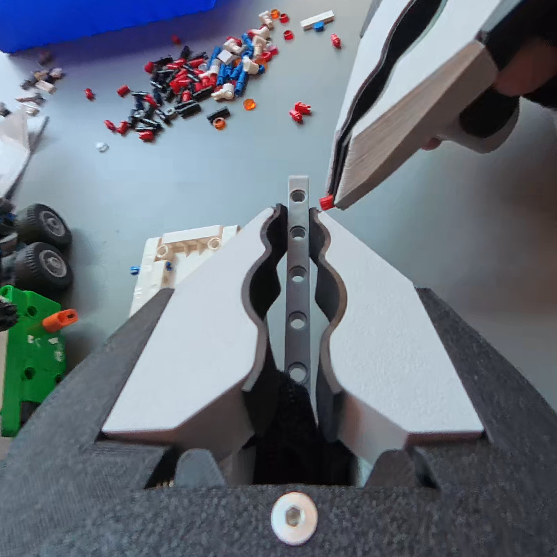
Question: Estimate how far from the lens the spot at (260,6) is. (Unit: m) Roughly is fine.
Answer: 0.31 meters

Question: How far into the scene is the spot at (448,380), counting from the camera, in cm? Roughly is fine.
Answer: 7 centimeters

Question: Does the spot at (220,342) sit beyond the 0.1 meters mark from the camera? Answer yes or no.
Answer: no

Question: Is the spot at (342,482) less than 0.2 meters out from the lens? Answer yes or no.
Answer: yes

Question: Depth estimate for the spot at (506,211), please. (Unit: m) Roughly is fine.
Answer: 0.17 meters

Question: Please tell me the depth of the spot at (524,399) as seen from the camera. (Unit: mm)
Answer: 68 millimeters

